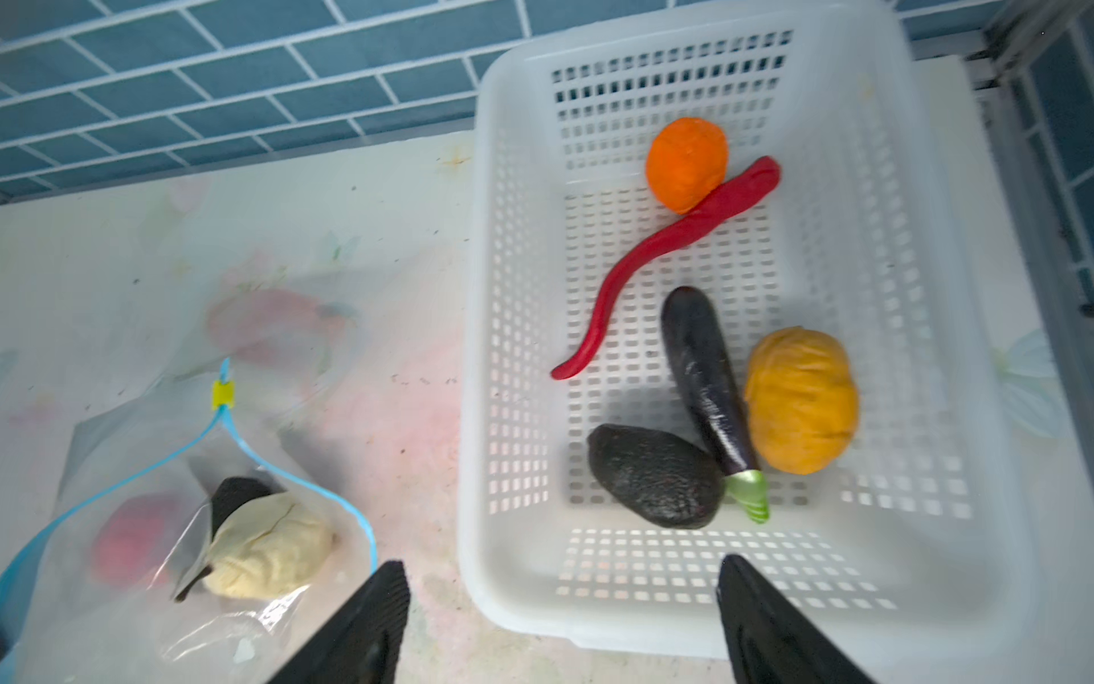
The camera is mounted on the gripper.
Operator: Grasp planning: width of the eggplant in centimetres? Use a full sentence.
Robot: The real-world width of the eggplant is close to 3.4 cm.
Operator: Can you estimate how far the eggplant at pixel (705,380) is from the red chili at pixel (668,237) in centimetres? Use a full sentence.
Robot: The real-world distance between the red chili and the eggplant is approximately 11.9 cm.
